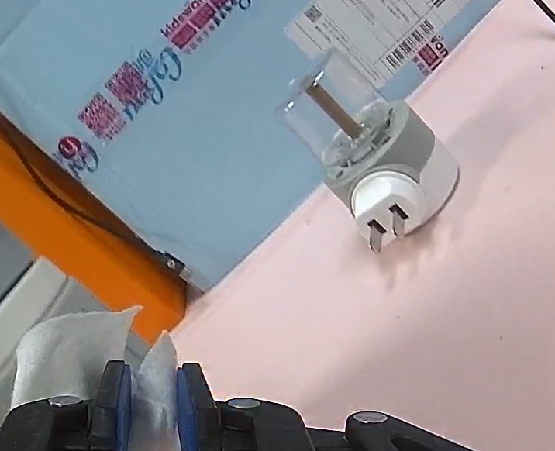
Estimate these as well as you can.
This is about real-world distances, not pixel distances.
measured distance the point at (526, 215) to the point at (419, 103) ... 19 centimeters
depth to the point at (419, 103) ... 39 centimeters
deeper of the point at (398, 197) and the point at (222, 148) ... the point at (222, 148)
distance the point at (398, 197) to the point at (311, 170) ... 18 centimeters
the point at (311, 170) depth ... 43 centimeters
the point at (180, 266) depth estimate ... 41 centimeters
